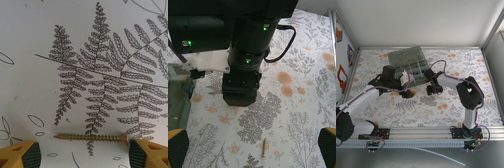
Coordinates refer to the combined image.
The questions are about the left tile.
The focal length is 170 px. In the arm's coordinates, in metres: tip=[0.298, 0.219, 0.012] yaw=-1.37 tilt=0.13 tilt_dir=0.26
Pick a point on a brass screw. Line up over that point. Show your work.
Brass screw: at (91, 137)
Spot straight below the gripper: (84, 147)
Error right in the picture ≈ 0.004 m
Error up in the picture ≈ 0.007 m
Picture right, in the arm's axes = (cos(yaw), sin(yaw)) = (cos(-1.37), sin(-1.37)) = (0.199, -0.980)
Picture up, in the arm's axes = (-sin(yaw), cos(yaw)) = (0.980, 0.199)
Move = error right × picture right + error up × picture up = 0.004 × (0.199, -0.980) + 0.007 × (0.980, 0.199) = (0.008, -0.003) m
Goal = tip + move = (0.298, 0.219) + (0.008, -0.003) = (0.306, 0.216) m
Length of the move = √(0.008² + (-0.003)²) = 0.009 m
Lined up to begin with (within 0.02 m)? 0.009 < 0.02, so yes
